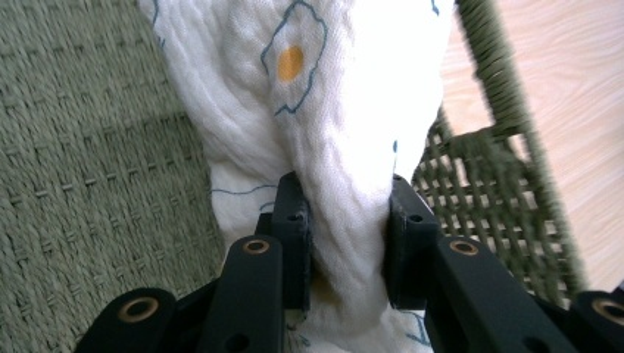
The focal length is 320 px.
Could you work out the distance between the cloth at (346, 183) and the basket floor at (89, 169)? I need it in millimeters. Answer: Best guess: 163 mm.
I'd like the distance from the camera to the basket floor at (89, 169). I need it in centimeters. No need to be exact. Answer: It's 18 cm away.
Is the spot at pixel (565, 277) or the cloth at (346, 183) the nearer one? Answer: It looks like the cloth at (346, 183) is nearer.
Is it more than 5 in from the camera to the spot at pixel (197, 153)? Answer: yes
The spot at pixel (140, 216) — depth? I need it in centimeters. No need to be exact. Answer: Roughly 18 cm.
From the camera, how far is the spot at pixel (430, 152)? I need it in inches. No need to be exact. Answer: It's 8 in away.
